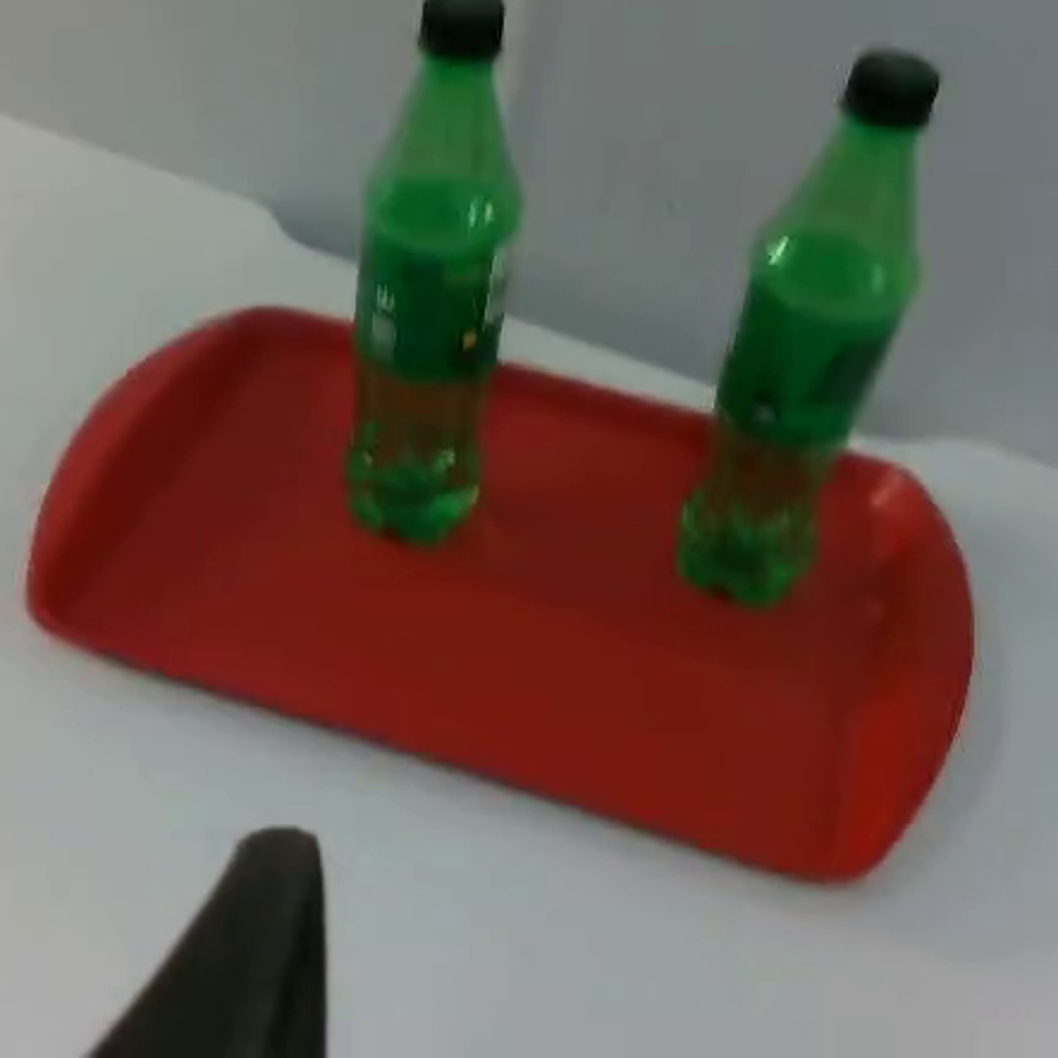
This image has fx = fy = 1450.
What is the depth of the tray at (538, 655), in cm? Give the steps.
Real size ≈ 39.0 cm
Edge pixels: (82, 427), (962, 709)
Size in the image = √((962 - 82)² + (709 - 427)²) = 924 px
Depth = focal length · real size / size in the image = 1450 · 39.0 / 924 = 61.2 cm
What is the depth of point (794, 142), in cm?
69.9
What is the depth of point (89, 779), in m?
0.542
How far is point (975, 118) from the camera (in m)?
0.656
